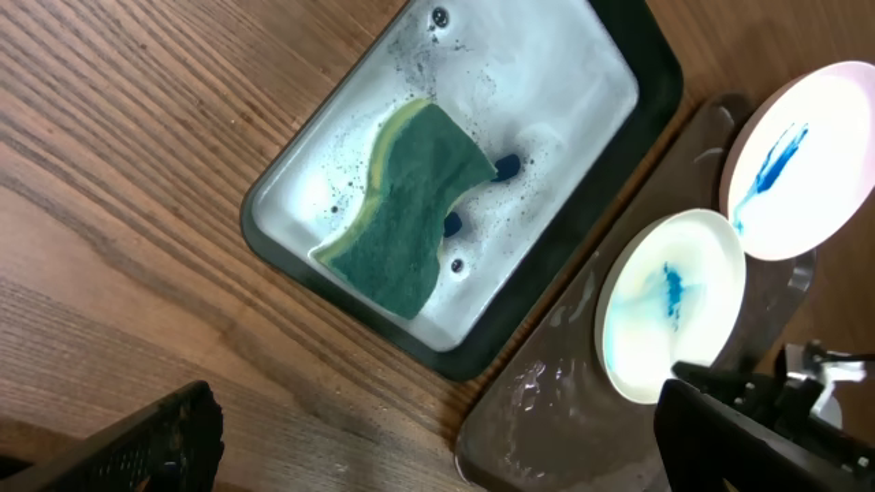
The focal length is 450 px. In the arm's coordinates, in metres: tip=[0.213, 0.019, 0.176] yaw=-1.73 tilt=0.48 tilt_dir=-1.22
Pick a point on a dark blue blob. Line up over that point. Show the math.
Dark blue blob: pixel (509, 164)
Spot straight below the gripper: (308, 238)
Error right in the image ≈ 0.137 m
Error up in the image ≈ 0.040 m
Image right, in the arm's axes = (cos(yaw), sin(yaw)) = (cos(-1.73), sin(-1.73)) = (-0.159, -0.987)
Image up, in the arm's axes = (-sin(yaw), cos(yaw)) = (0.987, -0.159)
Move = error right × image right + error up × image up = 0.137 × (-0.159, -0.987) + 0.040 × (0.987, -0.159) = (0.018, -0.142) m
New position = tip + move = (0.213, 0.019) + (0.018, -0.142) = (0.231, -0.123) m
Distance to move = √(0.018² + (-0.142)²) = 0.143 m
Lined up before the move (within 0.02 m)? 0.143 ≥ 0.02, so no
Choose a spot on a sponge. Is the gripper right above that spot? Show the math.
Sponge: pixel (429, 163)
Spot straight below the gripper: (308, 238)
Error right in the image ≈ 0.066 m
Error up in the image ≈ 0.043 m
Image right, in the arm's axes = (cos(yaw), sin(yaw)) = (cos(-1.73), sin(-1.73)) = (-0.159, -0.987)
Image up, in the arm's axes = (-sin(yaw), cos(yaw)) = (0.987, -0.159)
Move = error right × image right + error up × image up = 0.066 × (-0.159, -0.987) + 0.043 × (0.987, -0.159) = (0.032, -0.072) m
New position = tip + move = (0.213, 0.019) + (0.032, -0.072) = (0.245, -0.053) m
Distance to move = √(0.032² + (-0.072)²) = 0.079 m
Lined up (within 0.02 m)? 0.079 ≥ 0.02, so no
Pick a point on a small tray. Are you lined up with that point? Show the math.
Small tray: pixel (551, 75)
Spot straight below the gripper: (308, 238)
Error right in the image ≈ 0.169 m
Error up in the image ≈ 0.100 m
Image right, in the arm's axes = (cos(yaw), sin(yaw)) = (cos(-1.73), sin(-1.73)) = (-0.159, -0.987)
Image up, in the arm's axes = (-sin(yaw), cos(yaw)) = (0.987, -0.159)
Move = error right × image right + error up × image up = 0.169 × (-0.159, -0.987) + 0.100 × (0.987, -0.159) = (0.072, -0.183) m
New position = tip + move = (0.213, 0.019) + (0.072, -0.183) = (0.285, -0.164) m
Distance to move = √(0.072² + (-0.183)²) = 0.197 m
Lined up (within 0.02 m)? 0.197 ≥ 0.02, so no
